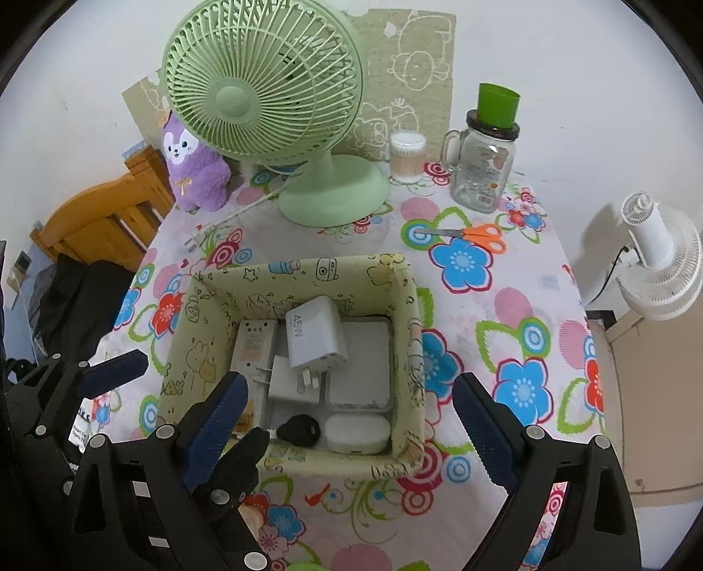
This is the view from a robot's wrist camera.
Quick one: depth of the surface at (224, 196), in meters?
about 0.422 m

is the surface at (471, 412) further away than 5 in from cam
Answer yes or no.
no

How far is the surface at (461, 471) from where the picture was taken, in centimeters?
about 19.9 cm

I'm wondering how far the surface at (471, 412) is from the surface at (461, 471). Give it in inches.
about 6.6 in

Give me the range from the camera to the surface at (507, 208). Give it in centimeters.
about 35.6 cm

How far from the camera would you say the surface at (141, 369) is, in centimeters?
about 13.7 cm

